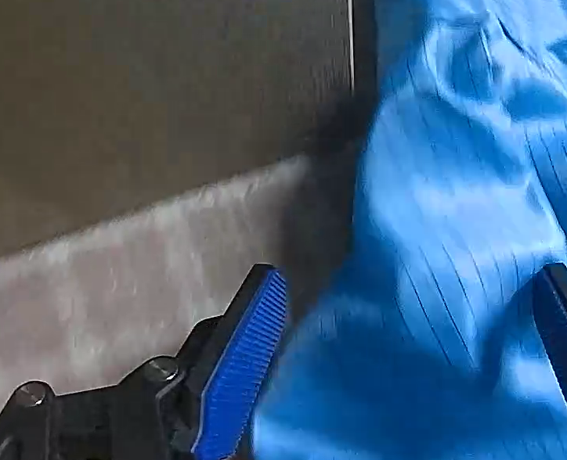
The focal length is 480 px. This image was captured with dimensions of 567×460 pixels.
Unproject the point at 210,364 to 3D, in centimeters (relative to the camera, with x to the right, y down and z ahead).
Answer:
(-1.4, 2.5, 8.5)

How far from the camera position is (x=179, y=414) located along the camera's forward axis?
79 mm

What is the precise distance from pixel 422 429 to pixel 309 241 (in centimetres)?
6.1

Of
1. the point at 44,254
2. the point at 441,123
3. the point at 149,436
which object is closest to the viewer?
the point at 149,436

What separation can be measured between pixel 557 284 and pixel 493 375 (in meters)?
0.024

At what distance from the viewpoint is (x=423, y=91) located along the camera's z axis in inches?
3.89

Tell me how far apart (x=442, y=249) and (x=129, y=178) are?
0.283 feet

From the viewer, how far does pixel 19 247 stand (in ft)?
0.470

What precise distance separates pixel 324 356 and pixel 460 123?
0.061 metres

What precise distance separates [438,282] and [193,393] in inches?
2.00

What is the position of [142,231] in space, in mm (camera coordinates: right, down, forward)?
(-43, 2, 142)

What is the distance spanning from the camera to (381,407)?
105 millimetres

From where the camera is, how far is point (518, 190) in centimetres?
9.5

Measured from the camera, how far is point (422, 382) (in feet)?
0.322

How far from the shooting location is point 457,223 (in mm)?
94

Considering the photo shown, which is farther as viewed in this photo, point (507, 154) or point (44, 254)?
point (44, 254)

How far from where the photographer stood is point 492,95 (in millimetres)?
96

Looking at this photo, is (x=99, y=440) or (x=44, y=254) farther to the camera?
(x=44, y=254)

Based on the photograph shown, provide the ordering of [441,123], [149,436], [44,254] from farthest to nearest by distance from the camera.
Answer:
[44,254] > [441,123] > [149,436]

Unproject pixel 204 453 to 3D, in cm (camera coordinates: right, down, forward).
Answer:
(-1.5, 3.8, 7.5)

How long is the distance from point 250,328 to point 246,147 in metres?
0.054

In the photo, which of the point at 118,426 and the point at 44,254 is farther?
the point at 44,254

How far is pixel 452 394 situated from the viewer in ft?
0.314
